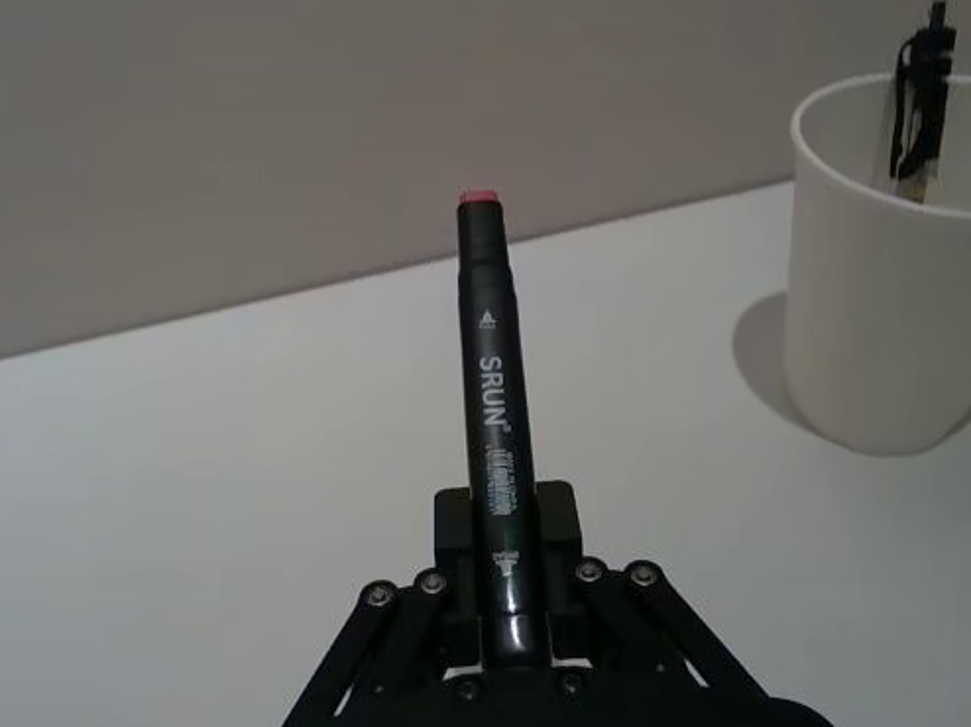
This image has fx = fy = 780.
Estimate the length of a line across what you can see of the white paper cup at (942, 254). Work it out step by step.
Physical span ≈ 12.3 cm
Opposite edges: (936, 443), (948, 77)
Apparent span = √((948 - 936)² + (443 - 77)²) = 366 px
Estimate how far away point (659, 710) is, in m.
0.108
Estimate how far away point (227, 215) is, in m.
0.347
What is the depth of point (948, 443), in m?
0.273
